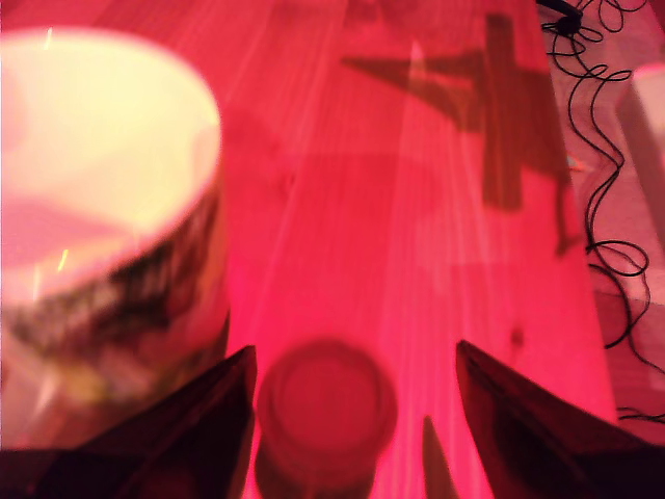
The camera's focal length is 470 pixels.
Prompt: Is pixel (620, 64) less than 400 cm away from where the picture was taken? Yes or no?
Response: yes

Prompt: Is pixel (164, 345) less than 7 cm away from where the picture was taken? Yes or no?
Response: no

Prompt: Is pixel (398, 108) less than 30 cm away from where the picture was taken? Yes or no?
Response: yes

Prompt: Is pixel (236, 305) less than 38 cm away from where the picture was taken? Yes or no?
Response: yes

Prompt: Is pixel (589, 139) less than 60 cm away from where the picture was taken? Yes or no?
Response: no

